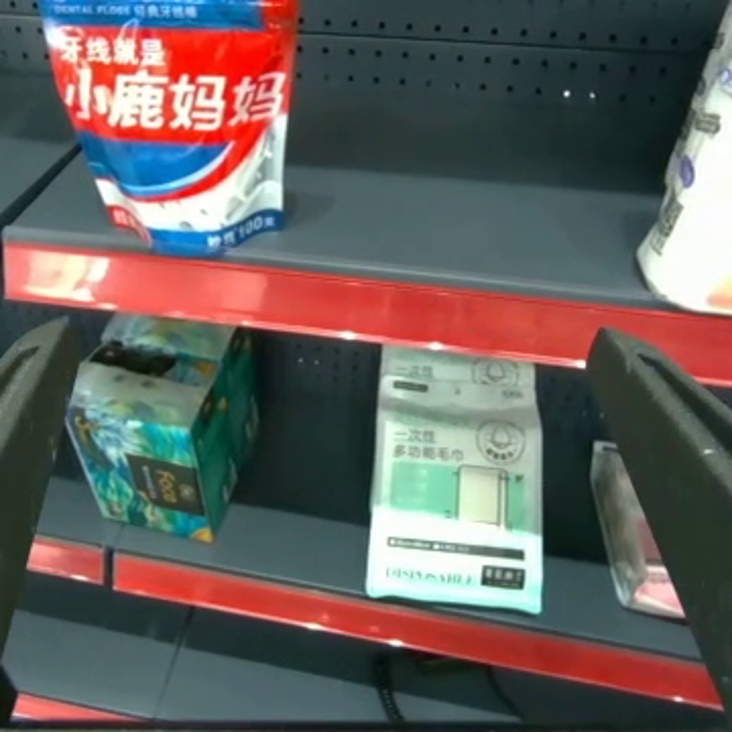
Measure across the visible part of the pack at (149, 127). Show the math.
Real size ≈ 12.1 cm
Endpoints: (76, 127), (285, 127)
Size in the image = 285 - 76 = 209 px
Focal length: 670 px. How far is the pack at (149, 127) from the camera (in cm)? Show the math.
Distance = focal length · real size / size in the image = 670 · 12.1 / 209 = 38.8 cm
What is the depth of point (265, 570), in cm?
66.2
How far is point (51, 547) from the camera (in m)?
0.664
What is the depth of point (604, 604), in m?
0.660
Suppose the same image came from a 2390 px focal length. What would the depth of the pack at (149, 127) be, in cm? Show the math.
Distance = focal length · real size / size in the image = 2390 · 12.1 / 209 = 138.4 cm
